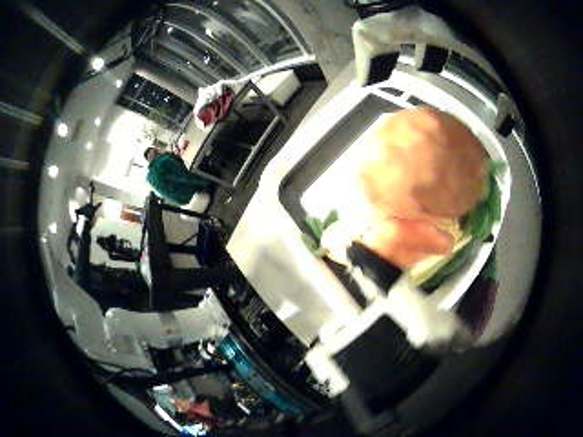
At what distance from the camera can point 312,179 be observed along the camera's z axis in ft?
0.93

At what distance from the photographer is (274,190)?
243 millimetres

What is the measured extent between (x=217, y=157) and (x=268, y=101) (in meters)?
1.40

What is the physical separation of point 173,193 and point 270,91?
65.69 inches

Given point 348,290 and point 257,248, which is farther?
point 257,248

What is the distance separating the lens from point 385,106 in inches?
7.09

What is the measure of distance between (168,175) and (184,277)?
4.624ft

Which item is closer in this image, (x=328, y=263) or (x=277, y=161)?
(x=328, y=263)

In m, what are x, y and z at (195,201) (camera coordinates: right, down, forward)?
(-1.241, -0.191, 1.589)

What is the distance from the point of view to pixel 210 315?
30.6 centimetres

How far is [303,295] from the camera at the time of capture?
27.6 cm

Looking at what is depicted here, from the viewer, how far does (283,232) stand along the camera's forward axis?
0.622 ft

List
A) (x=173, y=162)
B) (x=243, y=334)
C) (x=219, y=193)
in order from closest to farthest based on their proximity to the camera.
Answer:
(x=243, y=334) < (x=173, y=162) < (x=219, y=193)

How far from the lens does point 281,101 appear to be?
1.36 m

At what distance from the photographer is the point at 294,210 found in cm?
25.6

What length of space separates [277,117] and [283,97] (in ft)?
1.40

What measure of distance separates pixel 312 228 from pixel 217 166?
224.5 centimetres

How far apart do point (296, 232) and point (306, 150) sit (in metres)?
0.14

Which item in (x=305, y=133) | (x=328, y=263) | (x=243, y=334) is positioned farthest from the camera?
(x=243, y=334)

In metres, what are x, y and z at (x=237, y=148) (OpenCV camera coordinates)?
(-0.744, -0.968, 1.773)

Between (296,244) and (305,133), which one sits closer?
(296,244)

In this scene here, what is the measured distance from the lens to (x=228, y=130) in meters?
2.09

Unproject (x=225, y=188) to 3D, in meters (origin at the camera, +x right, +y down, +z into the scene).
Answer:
(-0.885, -0.373, 1.753)
